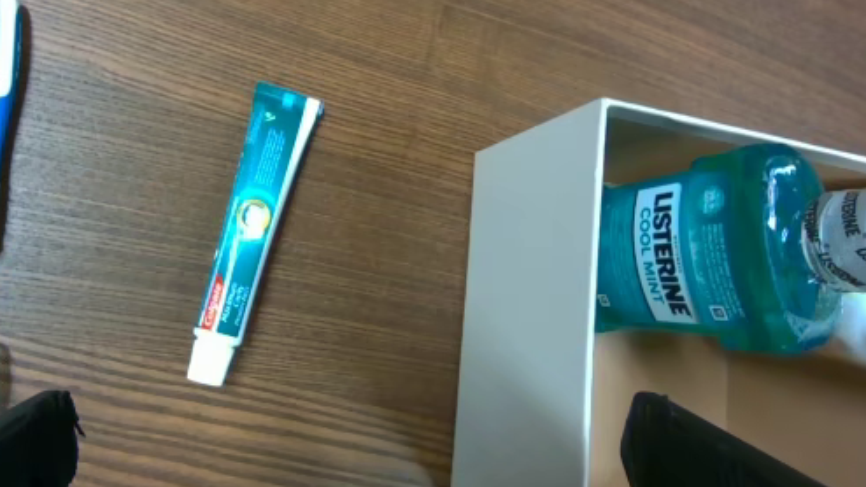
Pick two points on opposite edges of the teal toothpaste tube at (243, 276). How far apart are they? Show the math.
Physical size ≈ 14.1 cm
Opposite edges: (217, 383), (291, 91)
Size in the image = sqrt((291 - 217)^2 + (383 - 91)^2) = 301 px
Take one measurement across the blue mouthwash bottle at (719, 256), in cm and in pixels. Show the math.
Physical size ≈ 6.9 cm
Opposite edges: (716, 335), (725, 153)
Size in the image = sqrt((725 - 716)^2 + (335 - 153)^2) = 182 px
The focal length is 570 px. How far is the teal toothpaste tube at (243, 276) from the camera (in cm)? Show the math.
Depth = focal length * physical size / size in the image = 570 * 14.1 / 301 = 26.7 cm
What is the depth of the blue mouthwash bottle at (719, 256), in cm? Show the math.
Depth = focal length * physical size / size in the image = 570 * 6.9 / 182 = 21.6 cm
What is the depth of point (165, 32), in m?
0.274
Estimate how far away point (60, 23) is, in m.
0.260
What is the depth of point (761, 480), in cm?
6.4
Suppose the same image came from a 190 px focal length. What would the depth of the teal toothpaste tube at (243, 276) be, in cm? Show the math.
Depth = focal length * physical size / size in the image = 190 * 14.1 / 301 = 8.9 cm
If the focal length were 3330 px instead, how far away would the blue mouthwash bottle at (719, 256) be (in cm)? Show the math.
Depth = focal length * physical size / size in the image = 3330 * 6.9 / 182 = 126.2 cm
